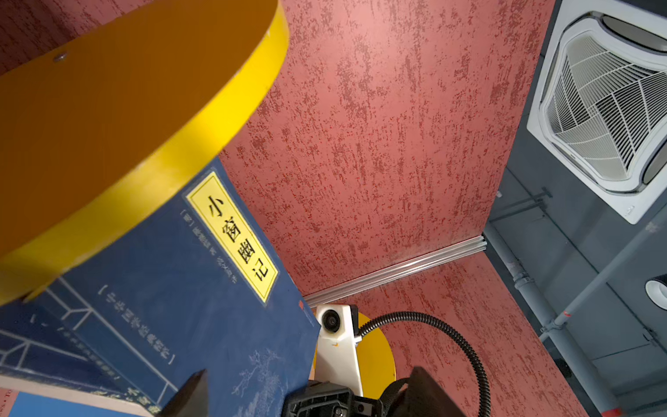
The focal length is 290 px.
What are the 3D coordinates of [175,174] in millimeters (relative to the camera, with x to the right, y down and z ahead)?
(-45, -9, 80)

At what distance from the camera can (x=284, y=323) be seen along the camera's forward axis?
0.732ft

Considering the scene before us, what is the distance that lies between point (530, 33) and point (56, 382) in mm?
668

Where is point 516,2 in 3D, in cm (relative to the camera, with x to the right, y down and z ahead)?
(26.6, -28.3, 46.9)

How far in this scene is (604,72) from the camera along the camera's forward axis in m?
1.726

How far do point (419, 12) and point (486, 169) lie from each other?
42.3cm

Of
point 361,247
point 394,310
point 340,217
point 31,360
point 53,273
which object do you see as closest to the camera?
point 53,273

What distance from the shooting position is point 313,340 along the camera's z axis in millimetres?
261

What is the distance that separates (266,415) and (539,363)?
0.885m

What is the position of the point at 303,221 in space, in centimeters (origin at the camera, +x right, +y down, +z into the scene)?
(-7.7, 3.0, 71.6)

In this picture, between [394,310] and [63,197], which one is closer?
[63,197]

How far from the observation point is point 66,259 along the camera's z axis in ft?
0.235

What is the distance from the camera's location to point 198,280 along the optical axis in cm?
15.1

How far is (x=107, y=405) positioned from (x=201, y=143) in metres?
0.139

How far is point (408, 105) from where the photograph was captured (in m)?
0.547

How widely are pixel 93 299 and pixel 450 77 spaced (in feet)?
1.853

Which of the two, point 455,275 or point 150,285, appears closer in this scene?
point 150,285

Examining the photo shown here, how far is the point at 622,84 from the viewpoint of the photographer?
5.417 ft

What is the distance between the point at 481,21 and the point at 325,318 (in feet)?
1.532

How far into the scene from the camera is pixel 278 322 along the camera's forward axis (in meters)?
0.216

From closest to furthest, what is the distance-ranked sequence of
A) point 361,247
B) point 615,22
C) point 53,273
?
point 53,273 → point 361,247 → point 615,22

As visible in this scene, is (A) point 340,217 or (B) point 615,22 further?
(B) point 615,22

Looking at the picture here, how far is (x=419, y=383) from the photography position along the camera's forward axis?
0.289 ft
